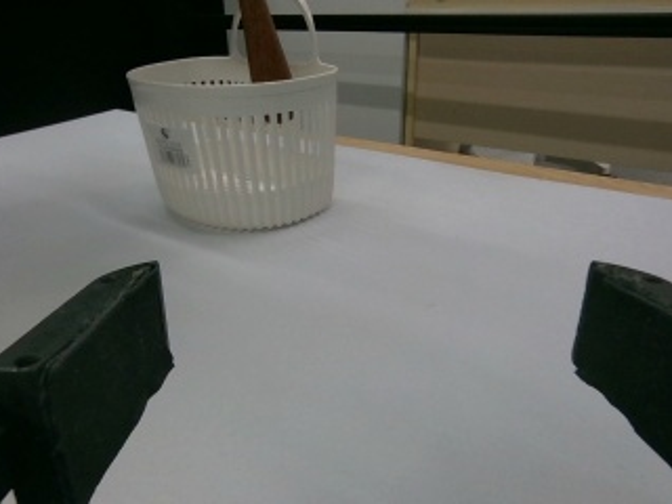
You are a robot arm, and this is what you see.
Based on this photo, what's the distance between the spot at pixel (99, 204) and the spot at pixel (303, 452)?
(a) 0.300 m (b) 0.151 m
(a) 0.300 m

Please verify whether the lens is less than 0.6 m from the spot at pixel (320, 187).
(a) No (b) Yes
(b) Yes

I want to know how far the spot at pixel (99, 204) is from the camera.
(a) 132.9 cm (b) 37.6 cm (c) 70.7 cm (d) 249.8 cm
(b) 37.6 cm

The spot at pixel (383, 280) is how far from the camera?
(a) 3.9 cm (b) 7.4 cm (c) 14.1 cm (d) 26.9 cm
(d) 26.9 cm

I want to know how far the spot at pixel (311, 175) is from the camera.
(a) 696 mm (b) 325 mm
(b) 325 mm

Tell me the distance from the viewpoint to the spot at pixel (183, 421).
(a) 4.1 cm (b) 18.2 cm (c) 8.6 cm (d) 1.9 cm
(b) 18.2 cm

